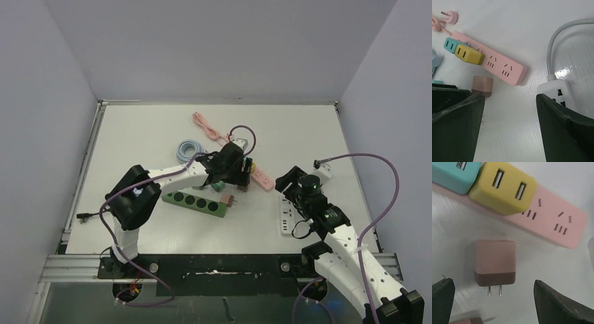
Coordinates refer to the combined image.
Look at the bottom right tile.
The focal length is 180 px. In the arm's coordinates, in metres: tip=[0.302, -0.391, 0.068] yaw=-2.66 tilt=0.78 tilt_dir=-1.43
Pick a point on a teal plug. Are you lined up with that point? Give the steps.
Teal plug: at (444, 164)
Where the gripper would land if lowered straight down: (485, 274)
Error right in the picture ≈ -0.037 m
Error up in the picture ≈ 0.080 m
Picture right, in the arm's axes = (cos(yaw), sin(yaw)) = (cos(-2.66), sin(-2.66)) = (-0.886, -0.463)
Picture up, in the arm's axes = (-sin(yaw), cos(yaw)) = (0.463, -0.886)
Move = error right × picture right + error up × picture up = -0.037 × (-0.886, -0.463) + 0.080 × (0.463, -0.886) = (0.070, -0.054) m
New position = tip + move = (0.302, -0.391) + (0.070, -0.054) = (0.372, -0.445) m
Distance to move = √(0.070² + (-0.054)²) = 0.088 m
Lined up (within 0.02 m)? 0.088 ≥ 0.02, so no
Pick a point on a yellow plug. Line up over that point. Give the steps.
Yellow plug: at (503, 185)
Where the gripper would land if lowered straight down: (485, 274)
Error right in the picture ≈ 0.000 m
Error up in the picture ≈ 0.072 m
Picture right, in the arm's axes = (cos(yaw), sin(yaw)) = (cos(-2.66), sin(-2.66)) = (-0.886, -0.463)
Picture up, in the arm's axes = (-sin(yaw), cos(yaw)) = (0.463, -0.886)
Move = error right × picture right + error up × picture up = 0.000 × (-0.886, -0.463) + 0.072 × (0.463, -0.886) = (0.033, -0.064) m
New position = tip + move = (0.302, -0.391) + (0.033, -0.064) = (0.335, -0.455) m
Distance to move = √(0.033² + (-0.064)²) = 0.072 m
Already lined up (within 0.02 m)? 0.072 ≥ 0.02, so no
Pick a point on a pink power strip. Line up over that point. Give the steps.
Pink power strip: at (551, 219)
Where the gripper would land if lowered straight down: (485, 274)
Error right in the picture ≈ 0.070 m
Error up in the picture ≈ 0.054 m
Picture right, in the arm's axes = (cos(yaw), sin(yaw)) = (cos(-2.66), sin(-2.66)) = (-0.886, -0.463)
Picture up, in the arm's axes = (-sin(yaw), cos(yaw)) = (0.463, -0.886)
Move = error right × picture right + error up × picture up = 0.070 × (-0.886, -0.463) + 0.054 × (0.463, -0.886) = (-0.037, -0.080) m
New position = tip + move = (0.302, -0.391) + (-0.037, -0.080) = (0.265, -0.471) m
Distance to move = √((-0.037)² + (-0.080)²) = 0.088 m
Already lined up (within 0.02 m)? 0.088 ≥ 0.02, so no
